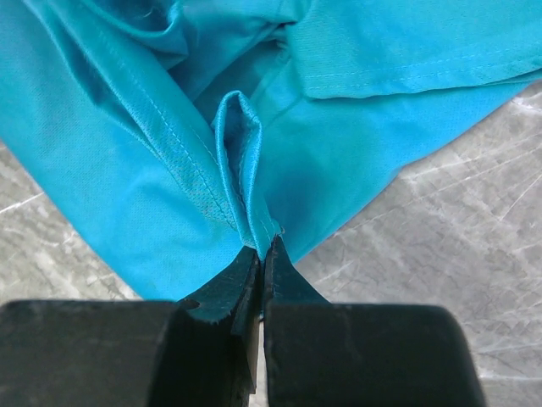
Estimate the extra distance from the camera to the point at (523, 380) compared with the point at (487, 97). [inches] Answer in a sentence.
The gap is 1.8 inches.

Identify whichever of the point at (248, 60) and the point at (244, 383) lies farther from the camera. Answer in a sentence.
The point at (248, 60) is the farther one.

Work out how far the point at (440, 98) is from the camera's viewpoint. [inches] Tell me briefly.
About 7.1 inches from the camera.

Tell me if the point at (517, 308) is farther away than the point at (215, 171).
Yes

Estimate the distance that separates the point at (517, 308) and the point at (215, 171). [inches] Tell me briefly.
~8.2 inches

distance from the point at (440, 98) to the point at (248, 60)? [inches] Answer in a sentence.
It comes to 4.2 inches.

